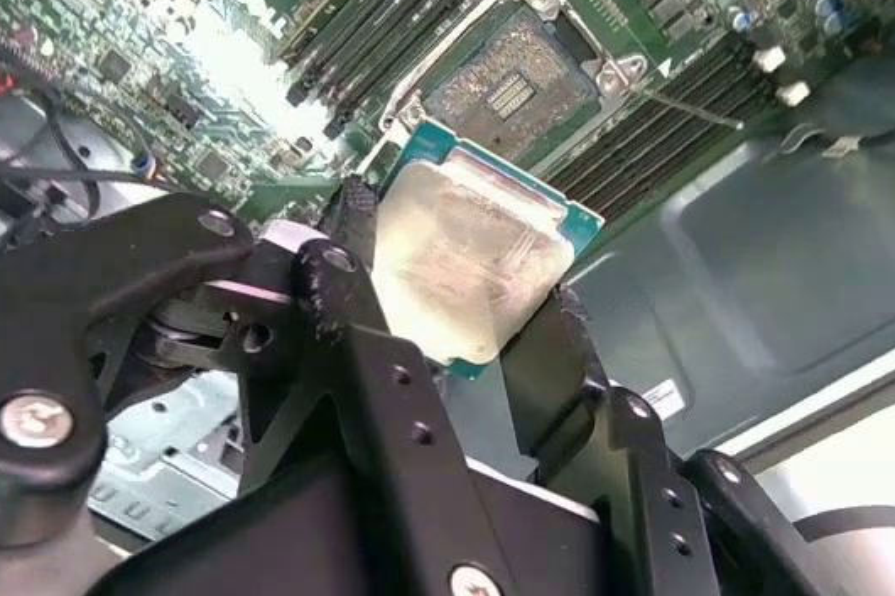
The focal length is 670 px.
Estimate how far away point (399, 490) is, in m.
0.068
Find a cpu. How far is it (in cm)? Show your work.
Location: (471, 254)
Endpoints: (378, 206), (541, 302)
Span in the image = √((541 − 378)² + (302 − 206)²) = 189 px
Physical span ≈ 4.2 cm
Depth = focal length × physical span / span in the image = 670 × 4.2 / 189 = 14.9 cm
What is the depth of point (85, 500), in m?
0.063
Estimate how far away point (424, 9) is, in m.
0.273
